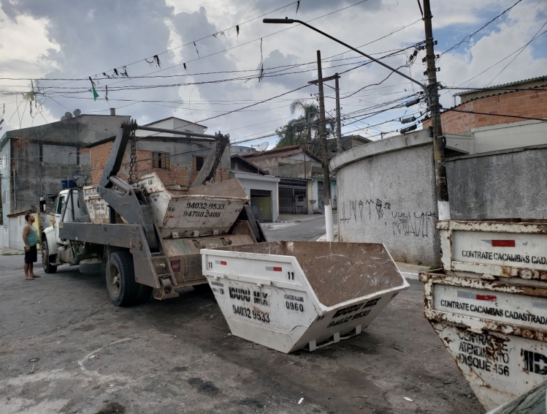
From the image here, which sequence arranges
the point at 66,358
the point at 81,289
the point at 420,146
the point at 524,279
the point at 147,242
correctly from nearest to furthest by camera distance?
1. the point at 524,279
2. the point at 66,358
3. the point at 147,242
4. the point at 81,289
5. the point at 420,146

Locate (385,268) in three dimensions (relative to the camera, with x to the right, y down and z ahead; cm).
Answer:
(150, 82, 529)

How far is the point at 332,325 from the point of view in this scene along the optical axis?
4496 mm

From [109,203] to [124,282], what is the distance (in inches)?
62.5

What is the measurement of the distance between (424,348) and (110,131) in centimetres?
3221

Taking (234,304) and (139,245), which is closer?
(234,304)

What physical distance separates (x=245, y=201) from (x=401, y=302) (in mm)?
3396

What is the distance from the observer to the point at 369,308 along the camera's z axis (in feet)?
15.8

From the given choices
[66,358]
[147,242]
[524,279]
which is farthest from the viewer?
[147,242]

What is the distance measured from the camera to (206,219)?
7004 mm

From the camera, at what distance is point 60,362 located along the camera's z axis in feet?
14.9

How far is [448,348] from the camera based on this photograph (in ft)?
10.8

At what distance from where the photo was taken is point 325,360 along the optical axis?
4430 millimetres

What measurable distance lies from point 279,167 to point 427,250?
1190 inches

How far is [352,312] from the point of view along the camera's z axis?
15.0 feet

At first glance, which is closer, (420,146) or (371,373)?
(371,373)

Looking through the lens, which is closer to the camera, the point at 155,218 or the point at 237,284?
the point at 237,284

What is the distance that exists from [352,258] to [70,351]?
12.5ft

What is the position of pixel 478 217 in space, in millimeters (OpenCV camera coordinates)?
(5096, 265, 9844)

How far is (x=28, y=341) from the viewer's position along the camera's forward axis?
534cm

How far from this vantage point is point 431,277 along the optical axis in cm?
329

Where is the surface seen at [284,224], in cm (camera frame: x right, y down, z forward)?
(79, 123, 2772)

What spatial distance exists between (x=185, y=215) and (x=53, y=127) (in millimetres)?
27396
